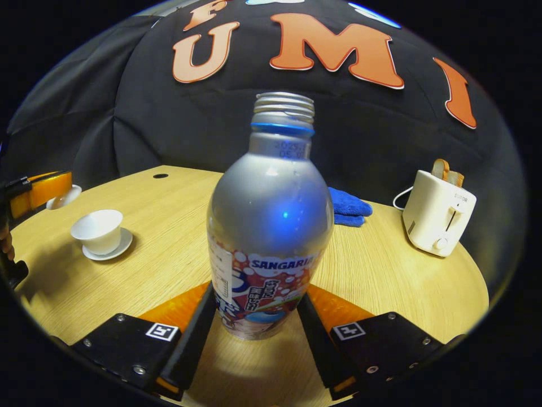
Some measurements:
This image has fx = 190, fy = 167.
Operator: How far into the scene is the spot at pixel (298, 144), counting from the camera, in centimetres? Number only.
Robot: 7.1
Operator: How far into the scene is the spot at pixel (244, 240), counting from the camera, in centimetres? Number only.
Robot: 6.8
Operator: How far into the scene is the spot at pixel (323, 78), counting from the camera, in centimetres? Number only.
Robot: 31.4
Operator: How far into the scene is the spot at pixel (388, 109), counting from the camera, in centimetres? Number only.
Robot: 30.3
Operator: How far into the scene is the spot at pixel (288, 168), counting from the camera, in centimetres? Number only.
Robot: 7.1
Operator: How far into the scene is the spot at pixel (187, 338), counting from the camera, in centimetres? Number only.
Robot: 5.7
